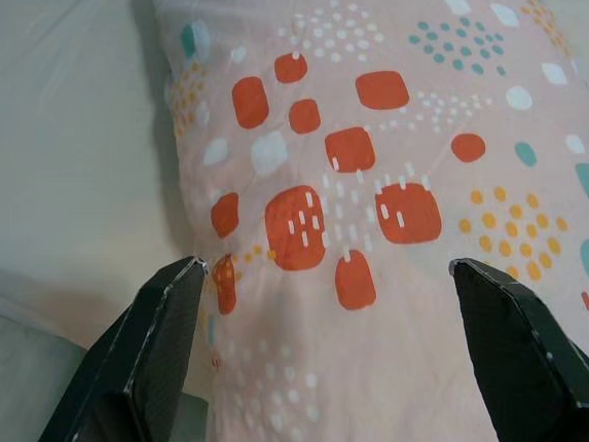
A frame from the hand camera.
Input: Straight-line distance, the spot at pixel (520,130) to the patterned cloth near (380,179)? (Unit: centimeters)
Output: 9.3 cm
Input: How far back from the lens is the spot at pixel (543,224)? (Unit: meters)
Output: 0.221 m
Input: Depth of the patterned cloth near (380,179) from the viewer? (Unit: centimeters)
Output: 22.6 cm
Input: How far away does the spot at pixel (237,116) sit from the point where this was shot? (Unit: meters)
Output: 0.260 m
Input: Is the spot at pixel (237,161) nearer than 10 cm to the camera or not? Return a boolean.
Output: false
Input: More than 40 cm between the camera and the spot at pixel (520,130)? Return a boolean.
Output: false
